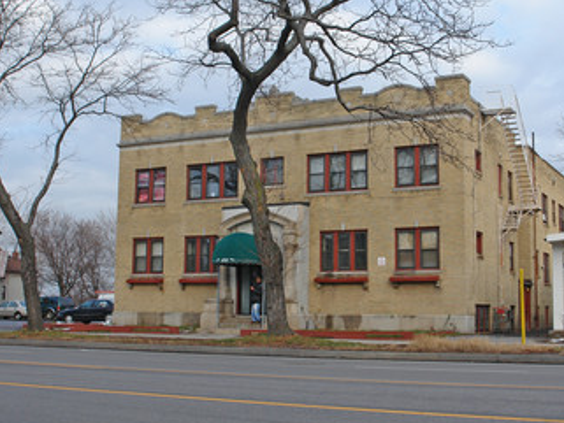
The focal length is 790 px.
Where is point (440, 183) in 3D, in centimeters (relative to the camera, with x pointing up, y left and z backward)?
(108, -607, -2991)

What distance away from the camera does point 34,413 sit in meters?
9.11

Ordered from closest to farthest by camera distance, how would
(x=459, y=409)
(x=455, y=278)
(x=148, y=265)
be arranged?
(x=459, y=409), (x=455, y=278), (x=148, y=265)

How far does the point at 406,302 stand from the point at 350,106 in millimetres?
7995

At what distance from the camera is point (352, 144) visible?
104 ft

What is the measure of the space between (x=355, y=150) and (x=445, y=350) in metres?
14.7

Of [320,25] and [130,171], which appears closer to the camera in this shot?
[320,25]

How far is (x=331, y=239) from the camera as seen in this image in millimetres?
31897

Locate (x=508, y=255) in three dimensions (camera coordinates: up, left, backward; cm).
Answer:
(-200, -1033, -3541)

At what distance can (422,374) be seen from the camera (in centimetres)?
1338

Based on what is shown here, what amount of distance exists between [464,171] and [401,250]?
12.8 ft

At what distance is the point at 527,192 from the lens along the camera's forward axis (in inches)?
1427

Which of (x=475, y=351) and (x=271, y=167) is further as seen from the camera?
(x=271, y=167)

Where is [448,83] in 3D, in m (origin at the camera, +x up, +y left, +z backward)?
(4.93, -6.43, -30.01)

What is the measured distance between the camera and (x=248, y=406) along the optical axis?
942 centimetres

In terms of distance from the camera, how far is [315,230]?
105 feet

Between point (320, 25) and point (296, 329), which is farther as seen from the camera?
point (296, 329)

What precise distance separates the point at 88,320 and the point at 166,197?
43.4ft

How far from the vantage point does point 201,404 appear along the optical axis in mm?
9596

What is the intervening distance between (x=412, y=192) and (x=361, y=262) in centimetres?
348

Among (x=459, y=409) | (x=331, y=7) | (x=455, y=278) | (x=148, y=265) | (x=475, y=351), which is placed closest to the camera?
(x=459, y=409)

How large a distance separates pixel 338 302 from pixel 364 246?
8.10 feet

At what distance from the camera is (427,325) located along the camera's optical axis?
29389 millimetres
